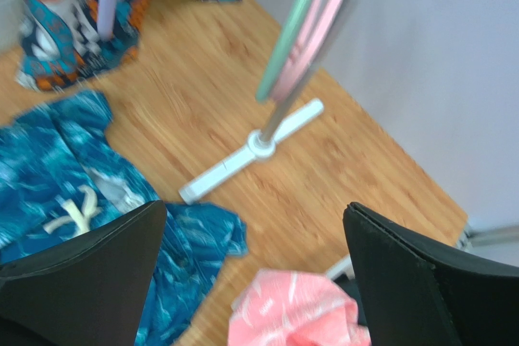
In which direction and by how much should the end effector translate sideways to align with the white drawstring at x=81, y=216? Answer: left by 24.1 cm
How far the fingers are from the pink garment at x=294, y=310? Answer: ~31.6 cm
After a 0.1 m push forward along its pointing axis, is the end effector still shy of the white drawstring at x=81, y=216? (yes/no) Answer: yes
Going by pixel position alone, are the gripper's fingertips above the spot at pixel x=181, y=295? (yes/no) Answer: yes
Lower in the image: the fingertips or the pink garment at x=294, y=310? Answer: the pink garment at x=294, y=310
